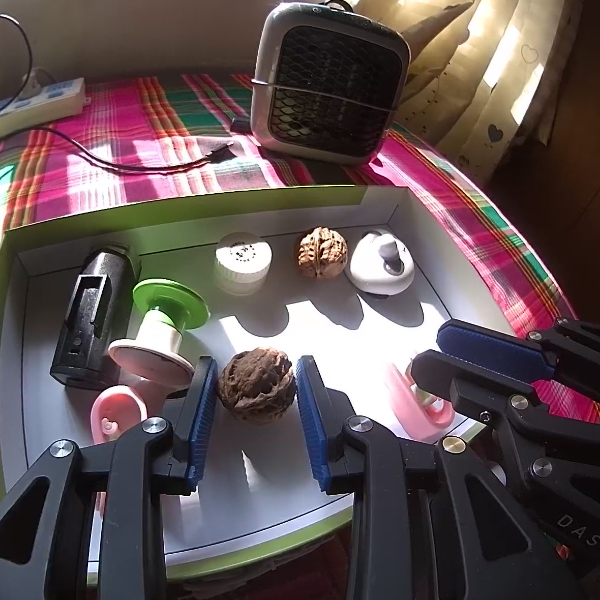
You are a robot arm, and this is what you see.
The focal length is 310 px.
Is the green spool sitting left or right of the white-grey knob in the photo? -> left
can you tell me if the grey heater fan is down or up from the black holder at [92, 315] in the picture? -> up
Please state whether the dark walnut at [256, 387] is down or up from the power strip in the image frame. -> down
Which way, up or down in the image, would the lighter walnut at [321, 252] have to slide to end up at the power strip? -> up
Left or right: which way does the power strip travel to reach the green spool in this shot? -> right
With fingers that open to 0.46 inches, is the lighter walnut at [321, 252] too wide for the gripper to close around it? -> yep
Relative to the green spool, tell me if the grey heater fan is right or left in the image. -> right
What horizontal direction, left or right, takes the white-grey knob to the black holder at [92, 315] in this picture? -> left
